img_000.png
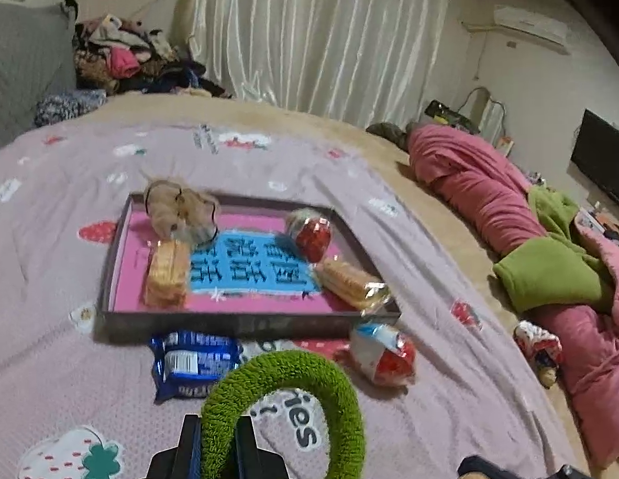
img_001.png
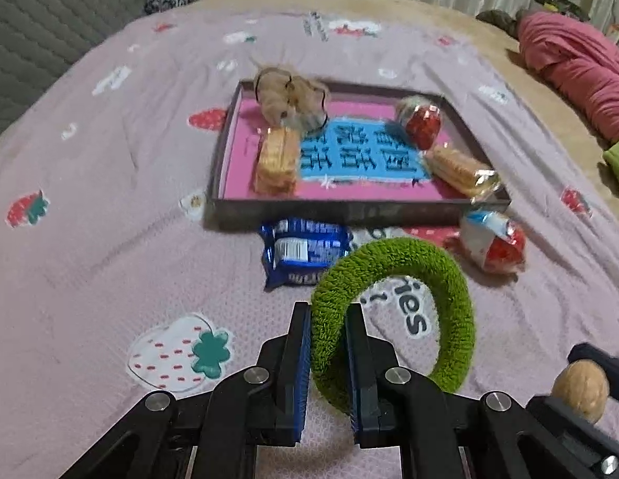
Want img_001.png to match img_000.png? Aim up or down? up
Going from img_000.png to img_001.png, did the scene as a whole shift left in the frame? no
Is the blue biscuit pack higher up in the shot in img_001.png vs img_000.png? yes
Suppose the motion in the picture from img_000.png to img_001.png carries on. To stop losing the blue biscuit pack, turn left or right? right
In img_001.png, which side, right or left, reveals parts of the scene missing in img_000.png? left
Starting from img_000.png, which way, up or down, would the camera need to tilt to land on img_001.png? down
